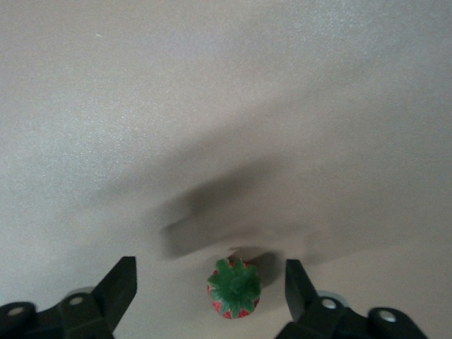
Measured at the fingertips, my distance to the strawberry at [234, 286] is 26 mm.
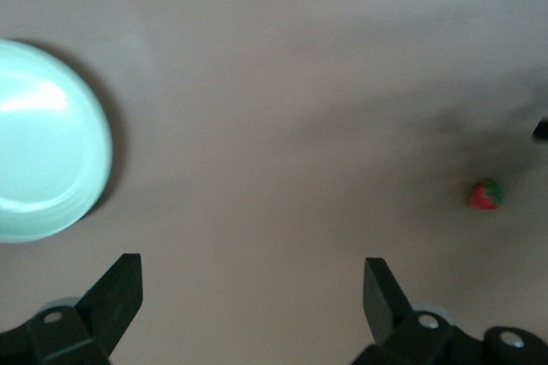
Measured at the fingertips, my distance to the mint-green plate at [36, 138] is 319 mm.
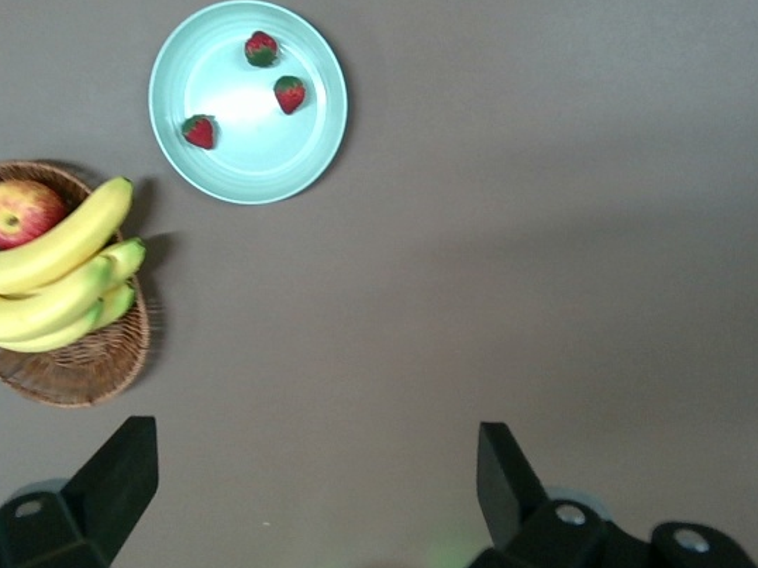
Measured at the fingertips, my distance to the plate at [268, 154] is 441 mm.
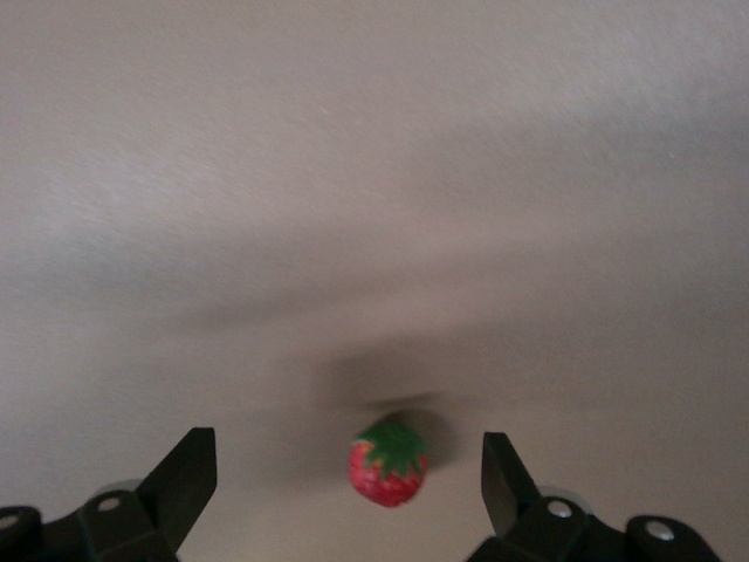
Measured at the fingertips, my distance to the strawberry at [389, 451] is 18 mm.
